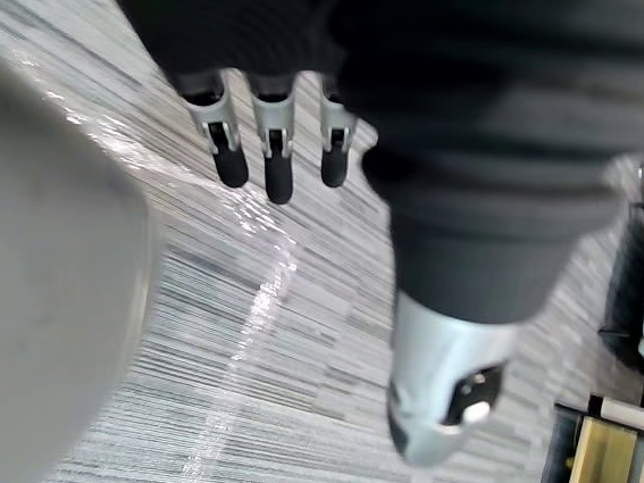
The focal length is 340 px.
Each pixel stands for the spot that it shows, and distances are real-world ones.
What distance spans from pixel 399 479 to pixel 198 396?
549 millimetres

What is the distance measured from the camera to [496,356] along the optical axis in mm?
67

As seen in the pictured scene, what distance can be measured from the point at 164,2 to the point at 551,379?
1.453 meters

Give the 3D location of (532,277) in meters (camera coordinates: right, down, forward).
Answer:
(0.037, 0.006, 0.062)

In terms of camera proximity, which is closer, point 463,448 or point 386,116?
point 386,116

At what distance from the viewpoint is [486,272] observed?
0.063 m

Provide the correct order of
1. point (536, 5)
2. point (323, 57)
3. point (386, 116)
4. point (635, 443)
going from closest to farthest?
point (536, 5)
point (386, 116)
point (323, 57)
point (635, 443)

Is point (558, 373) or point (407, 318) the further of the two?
point (558, 373)

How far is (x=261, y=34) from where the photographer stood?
8.6 cm

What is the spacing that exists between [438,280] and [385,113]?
0.033 m

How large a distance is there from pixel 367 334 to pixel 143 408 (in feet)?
1.435

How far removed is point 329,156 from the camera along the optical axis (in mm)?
195

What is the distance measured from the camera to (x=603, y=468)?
1099 mm

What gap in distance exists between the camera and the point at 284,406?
0.634m

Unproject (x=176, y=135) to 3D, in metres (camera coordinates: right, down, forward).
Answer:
(-0.221, -0.161, 0.522)

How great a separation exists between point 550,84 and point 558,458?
1.609 metres

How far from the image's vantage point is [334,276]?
690 mm

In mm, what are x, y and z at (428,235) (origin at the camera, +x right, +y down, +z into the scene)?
(21, -1, 67)

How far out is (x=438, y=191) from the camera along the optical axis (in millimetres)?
62

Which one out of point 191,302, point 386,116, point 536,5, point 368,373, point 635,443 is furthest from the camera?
point 635,443

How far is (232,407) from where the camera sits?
0.578m

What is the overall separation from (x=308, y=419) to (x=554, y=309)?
967mm

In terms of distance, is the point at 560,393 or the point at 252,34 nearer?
the point at 252,34
